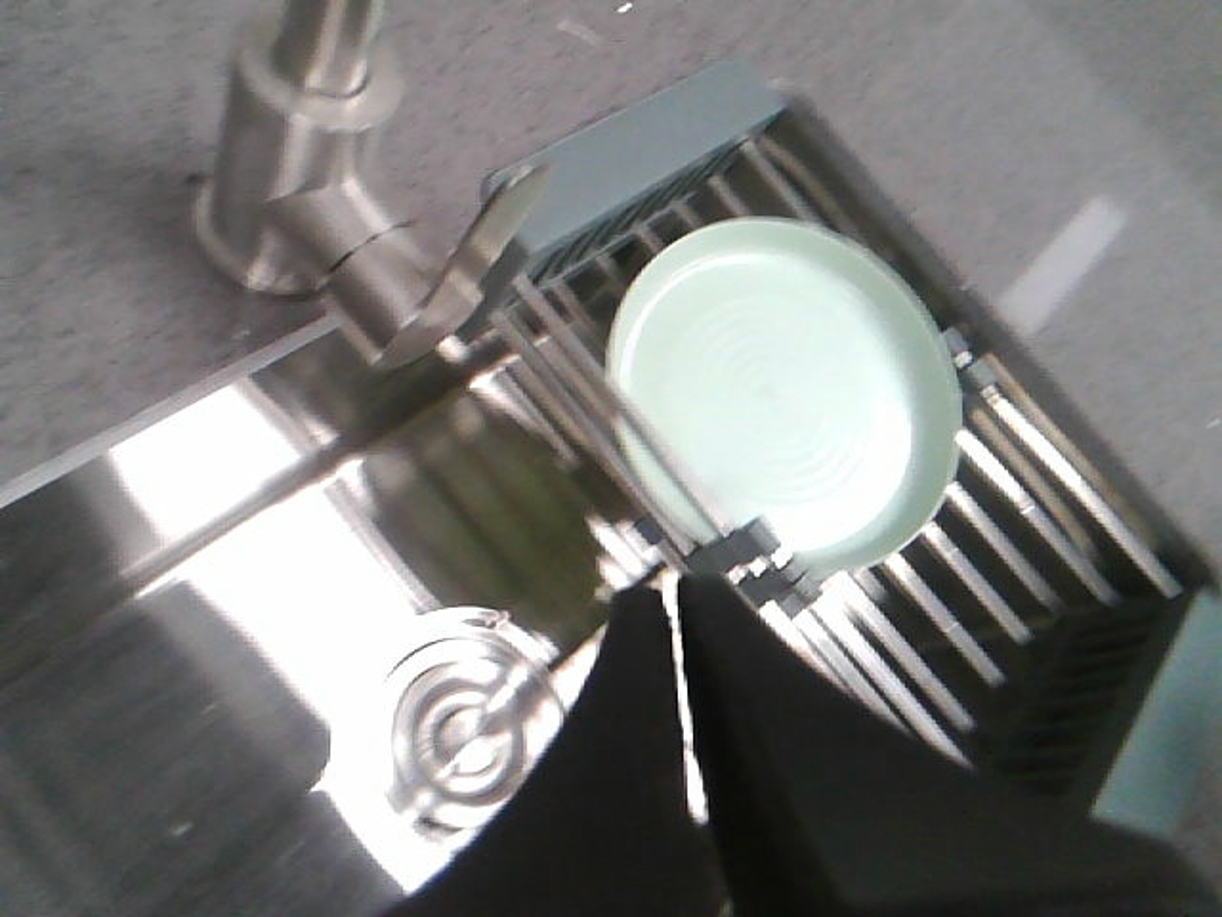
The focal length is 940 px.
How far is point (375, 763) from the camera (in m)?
0.46
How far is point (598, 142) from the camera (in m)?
0.40
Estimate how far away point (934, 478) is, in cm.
45.6
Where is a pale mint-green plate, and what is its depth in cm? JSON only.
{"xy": [787, 367], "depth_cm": 47.1}
